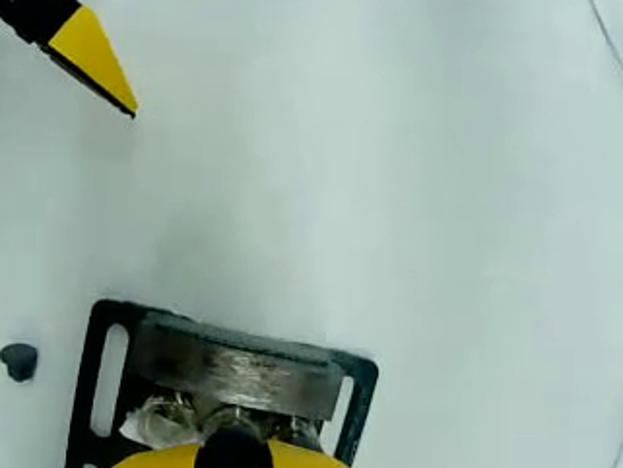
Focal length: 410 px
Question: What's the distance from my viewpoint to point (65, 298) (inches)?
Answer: 6.5

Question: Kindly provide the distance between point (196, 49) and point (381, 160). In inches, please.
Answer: 4.4

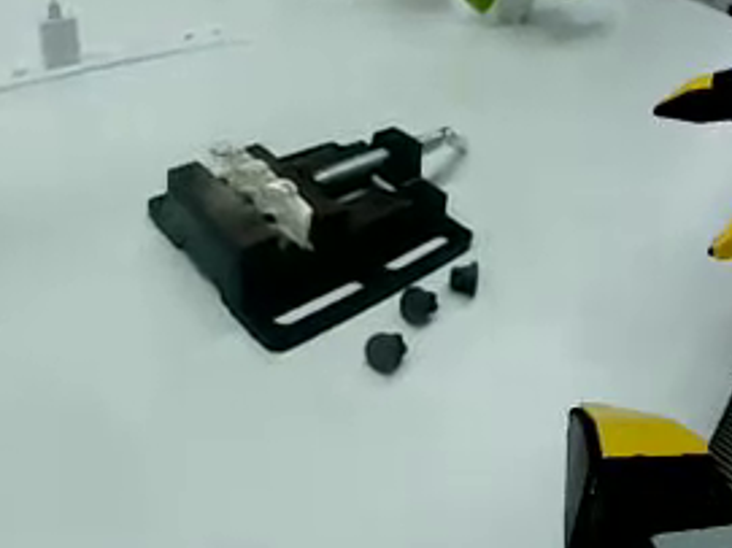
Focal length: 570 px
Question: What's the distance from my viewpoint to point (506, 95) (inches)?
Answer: 21.7

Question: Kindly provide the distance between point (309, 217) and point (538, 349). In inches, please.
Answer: 5.4

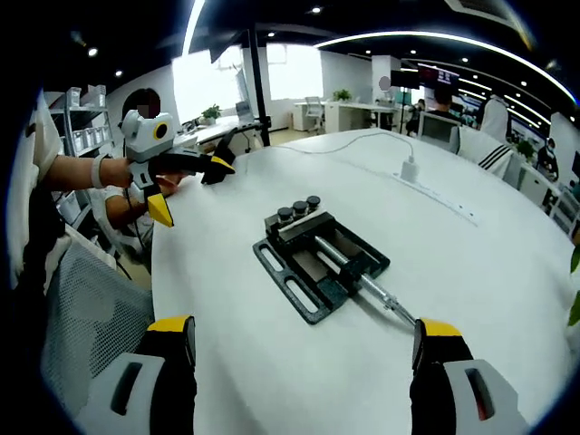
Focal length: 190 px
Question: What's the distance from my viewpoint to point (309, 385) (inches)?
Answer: 5.5

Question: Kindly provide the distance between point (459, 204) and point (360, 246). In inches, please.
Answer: 12.7

